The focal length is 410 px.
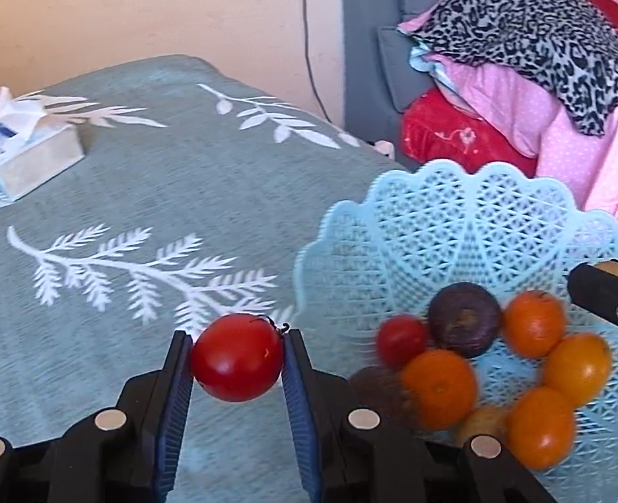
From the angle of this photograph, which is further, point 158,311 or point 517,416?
point 158,311

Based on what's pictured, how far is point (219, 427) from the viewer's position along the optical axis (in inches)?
7.21

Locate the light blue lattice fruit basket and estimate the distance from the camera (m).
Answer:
(473, 226), 0.254 m

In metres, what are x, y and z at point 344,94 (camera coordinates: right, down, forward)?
(0.166, -0.656, 1.634)

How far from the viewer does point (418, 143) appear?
1412 millimetres

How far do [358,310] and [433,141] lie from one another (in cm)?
128.3

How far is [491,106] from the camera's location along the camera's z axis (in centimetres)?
118.1

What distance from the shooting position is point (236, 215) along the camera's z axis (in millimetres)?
302

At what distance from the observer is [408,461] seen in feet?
0.219

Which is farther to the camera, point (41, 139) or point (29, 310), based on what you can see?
point (41, 139)

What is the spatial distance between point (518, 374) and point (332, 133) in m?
0.274

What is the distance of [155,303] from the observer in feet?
0.780

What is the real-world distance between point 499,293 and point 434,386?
0.103 metres

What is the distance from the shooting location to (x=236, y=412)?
19.0 centimetres

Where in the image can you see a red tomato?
(236, 358)

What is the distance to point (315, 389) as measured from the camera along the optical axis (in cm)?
9.1

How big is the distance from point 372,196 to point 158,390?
0.591 ft

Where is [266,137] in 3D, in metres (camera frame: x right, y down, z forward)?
(-0.039, -0.109, 0.378)

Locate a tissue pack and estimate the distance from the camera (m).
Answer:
(24, 147), 0.293 m

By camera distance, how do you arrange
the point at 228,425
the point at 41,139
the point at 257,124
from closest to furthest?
the point at 228,425
the point at 41,139
the point at 257,124
